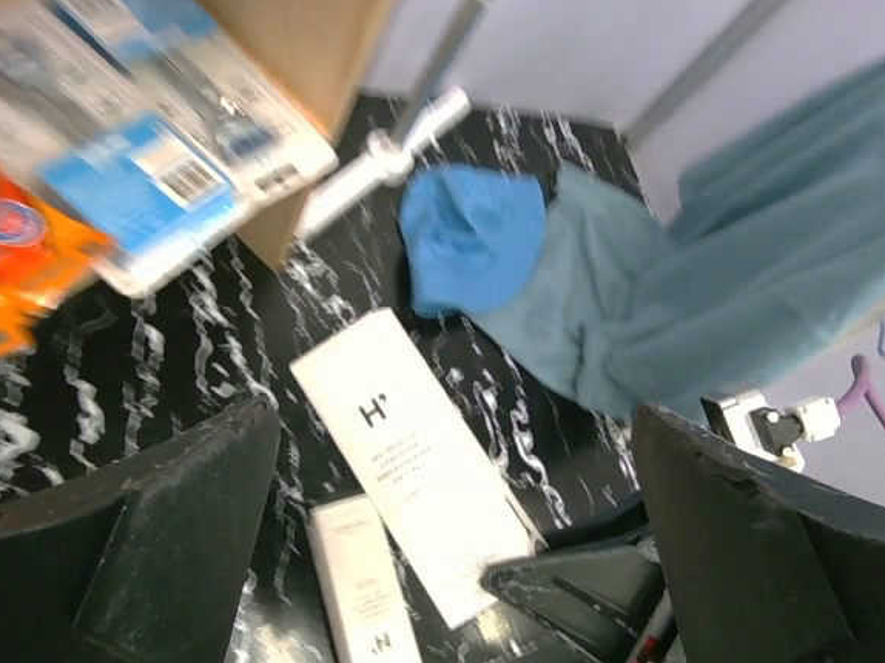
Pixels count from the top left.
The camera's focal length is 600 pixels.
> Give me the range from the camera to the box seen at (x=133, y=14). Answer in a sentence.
The box seen at (x=133, y=14) sits about 15.8 inches away.
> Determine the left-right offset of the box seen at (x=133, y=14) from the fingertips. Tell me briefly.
8.9 inches to the left, more or less.
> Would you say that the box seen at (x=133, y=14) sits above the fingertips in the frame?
Yes.
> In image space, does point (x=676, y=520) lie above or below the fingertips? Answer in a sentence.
Point (x=676, y=520) appears below the fingertips in the 2D image.
